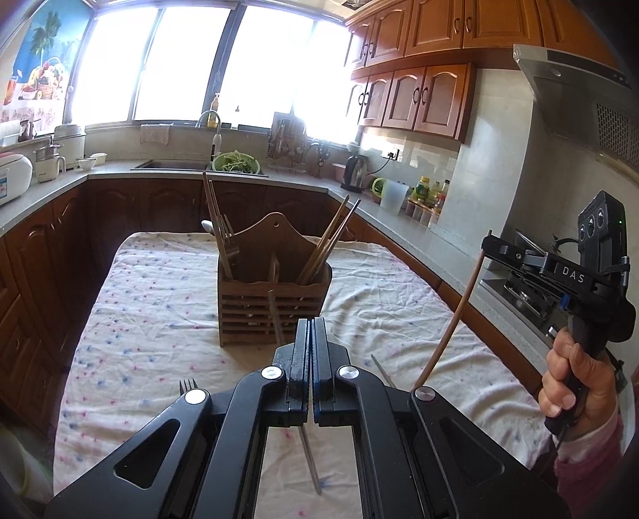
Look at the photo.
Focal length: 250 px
At which pixel can you see the utensil holder, and how far away, in cm?
Answer:
column 274, row 295, 31.1 cm
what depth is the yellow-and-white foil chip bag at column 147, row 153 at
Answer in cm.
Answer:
no yellow-and-white foil chip bag visible
Find the cloth-covered table. Give the pixel, then the depth in cm.
Answer:
column 160, row 303, 37.0 cm
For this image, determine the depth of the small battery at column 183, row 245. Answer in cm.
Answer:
not in frame
